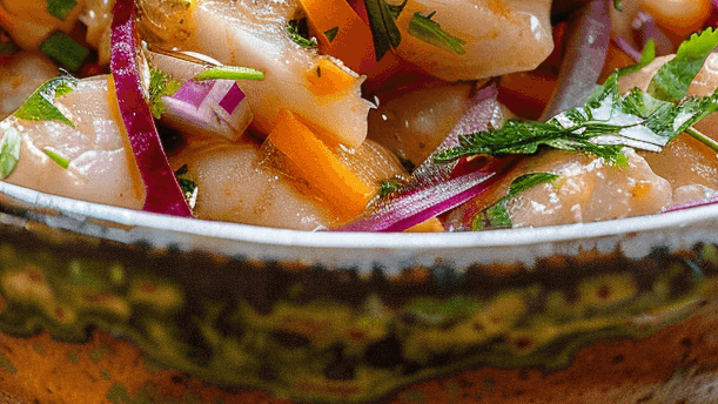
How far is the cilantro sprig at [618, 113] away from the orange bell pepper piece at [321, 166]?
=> 31 millimeters.
